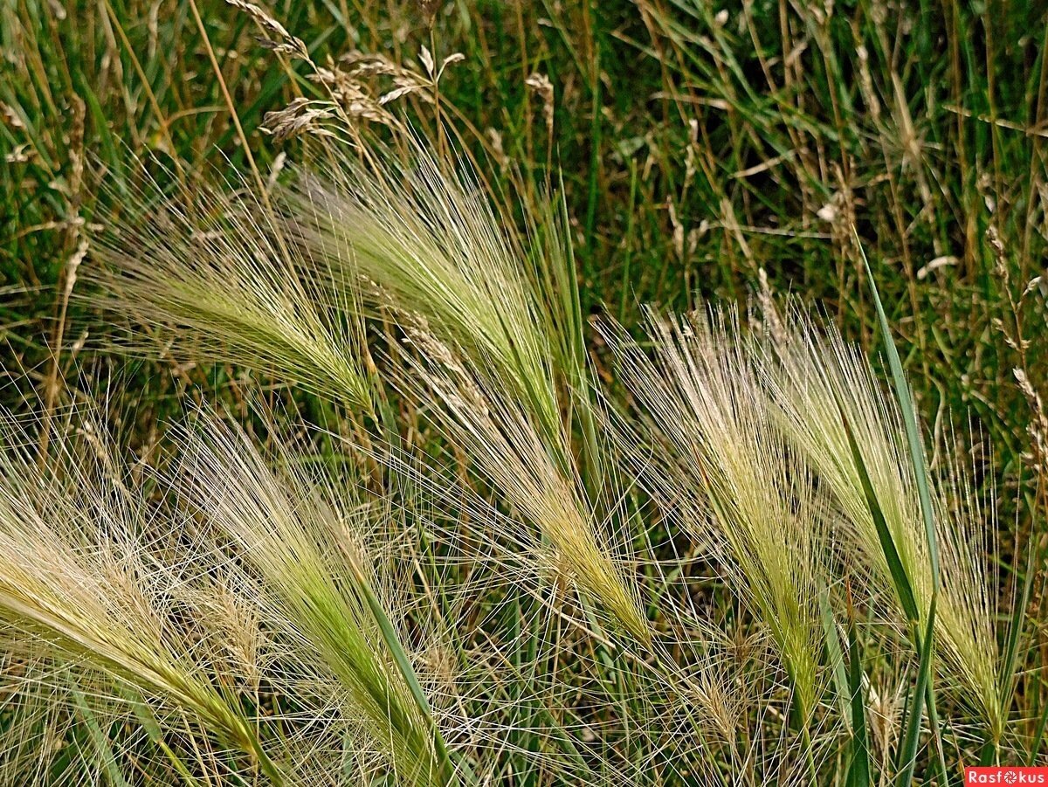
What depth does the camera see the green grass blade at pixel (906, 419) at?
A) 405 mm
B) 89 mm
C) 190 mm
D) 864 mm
A)
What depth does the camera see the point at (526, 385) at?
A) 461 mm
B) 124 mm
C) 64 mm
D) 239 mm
A)
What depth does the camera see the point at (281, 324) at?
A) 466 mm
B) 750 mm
A)
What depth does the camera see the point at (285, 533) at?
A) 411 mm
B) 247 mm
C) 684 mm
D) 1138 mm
A)
